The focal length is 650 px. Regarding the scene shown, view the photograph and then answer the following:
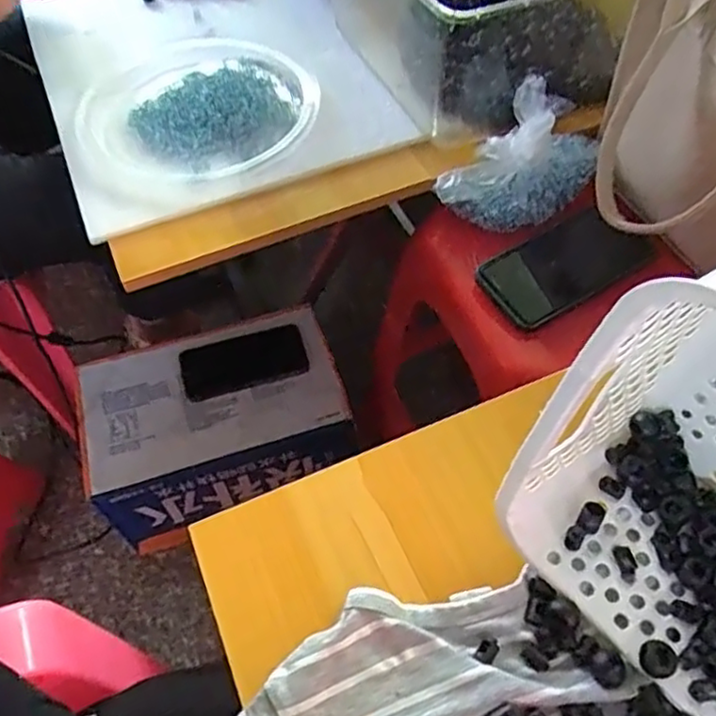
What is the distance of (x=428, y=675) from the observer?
0.339 metres

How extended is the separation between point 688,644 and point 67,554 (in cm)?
84.3

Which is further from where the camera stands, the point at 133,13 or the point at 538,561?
the point at 133,13

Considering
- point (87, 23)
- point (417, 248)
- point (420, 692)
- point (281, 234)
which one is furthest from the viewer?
point (87, 23)

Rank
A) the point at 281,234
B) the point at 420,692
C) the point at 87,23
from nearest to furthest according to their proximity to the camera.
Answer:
the point at 420,692, the point at 281,234, the point at 87,23

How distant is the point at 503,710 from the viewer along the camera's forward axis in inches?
12.90

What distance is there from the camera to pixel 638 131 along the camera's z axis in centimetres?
54.8

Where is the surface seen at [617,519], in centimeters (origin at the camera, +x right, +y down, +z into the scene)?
(15.1, 9.4, 38.0)

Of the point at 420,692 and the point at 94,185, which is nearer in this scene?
the point at 420,692

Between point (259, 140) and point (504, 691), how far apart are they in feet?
1.684

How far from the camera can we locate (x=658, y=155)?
1.800 ft

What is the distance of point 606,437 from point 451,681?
165 mm

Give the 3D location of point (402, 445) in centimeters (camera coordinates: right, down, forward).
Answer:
(2.9, 5.6, 42.2)

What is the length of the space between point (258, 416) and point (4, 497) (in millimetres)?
465

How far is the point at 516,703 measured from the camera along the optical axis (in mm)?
328

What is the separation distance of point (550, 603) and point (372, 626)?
0.096 metres

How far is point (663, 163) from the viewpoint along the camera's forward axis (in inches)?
21.54

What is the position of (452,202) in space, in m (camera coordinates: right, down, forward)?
(0.089, -0.146, 0.611)

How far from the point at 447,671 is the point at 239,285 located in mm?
714

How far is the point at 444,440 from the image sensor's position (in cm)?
42.4

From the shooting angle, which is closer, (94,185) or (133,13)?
(94,185)

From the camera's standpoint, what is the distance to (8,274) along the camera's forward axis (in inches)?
30.46

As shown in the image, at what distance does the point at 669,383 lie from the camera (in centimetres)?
37.6
